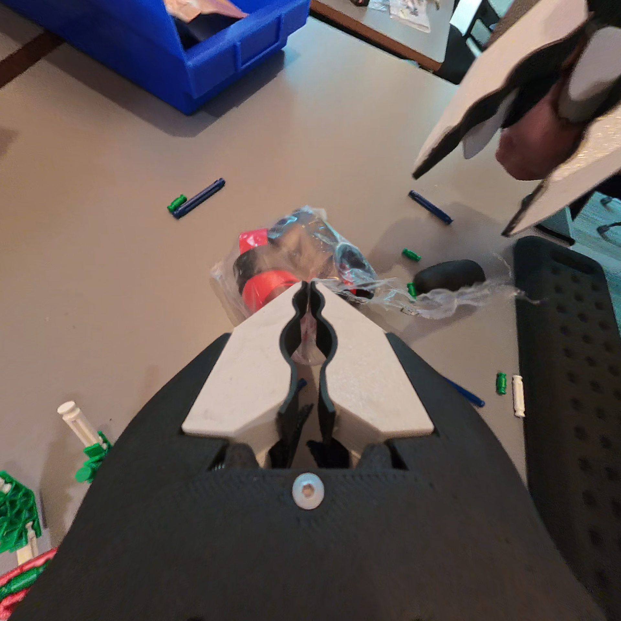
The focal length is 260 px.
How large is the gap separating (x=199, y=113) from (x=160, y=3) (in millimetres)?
85

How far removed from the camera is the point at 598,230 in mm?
2039

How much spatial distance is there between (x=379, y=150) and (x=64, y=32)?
1.045 ft

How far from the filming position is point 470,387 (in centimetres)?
21.5

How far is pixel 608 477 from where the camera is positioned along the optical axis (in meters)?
0.190

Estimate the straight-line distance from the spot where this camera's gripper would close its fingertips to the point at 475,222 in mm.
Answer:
245

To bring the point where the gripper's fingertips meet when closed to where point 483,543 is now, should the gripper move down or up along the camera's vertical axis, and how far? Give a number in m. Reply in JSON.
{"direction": "down", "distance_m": 0.054}

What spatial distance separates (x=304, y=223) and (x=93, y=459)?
0.166 metres

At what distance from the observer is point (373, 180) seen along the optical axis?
27.8 centimetres

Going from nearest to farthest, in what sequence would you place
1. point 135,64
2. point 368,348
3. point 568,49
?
1. point 368,348
2. point 568,49
3. point 135,64

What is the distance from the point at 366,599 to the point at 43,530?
18.5cm

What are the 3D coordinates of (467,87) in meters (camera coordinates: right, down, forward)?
(0.079, -0.112, 0.132)

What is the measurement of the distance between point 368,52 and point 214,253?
15.35 inches

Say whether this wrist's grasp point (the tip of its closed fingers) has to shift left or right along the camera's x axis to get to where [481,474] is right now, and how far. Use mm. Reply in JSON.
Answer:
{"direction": "right", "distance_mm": 36}

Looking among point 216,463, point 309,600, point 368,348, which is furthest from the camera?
point 368,348

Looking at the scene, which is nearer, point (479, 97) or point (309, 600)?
point (309, 600)

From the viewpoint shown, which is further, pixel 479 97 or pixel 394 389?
pixel 479 97

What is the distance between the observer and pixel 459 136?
135mm

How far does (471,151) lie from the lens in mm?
173

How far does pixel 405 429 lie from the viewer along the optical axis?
6.4cm

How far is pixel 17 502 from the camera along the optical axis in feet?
0.400

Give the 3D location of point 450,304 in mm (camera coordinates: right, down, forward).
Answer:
(124, -5, 231)

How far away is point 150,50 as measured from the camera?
0.207 meters

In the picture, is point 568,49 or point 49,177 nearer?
point 568,49

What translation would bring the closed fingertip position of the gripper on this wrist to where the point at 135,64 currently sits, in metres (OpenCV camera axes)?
(-0.153, -0.199, 0.076)

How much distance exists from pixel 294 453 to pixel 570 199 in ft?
0.646

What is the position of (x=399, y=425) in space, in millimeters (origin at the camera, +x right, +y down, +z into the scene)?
(22, 28, 65)
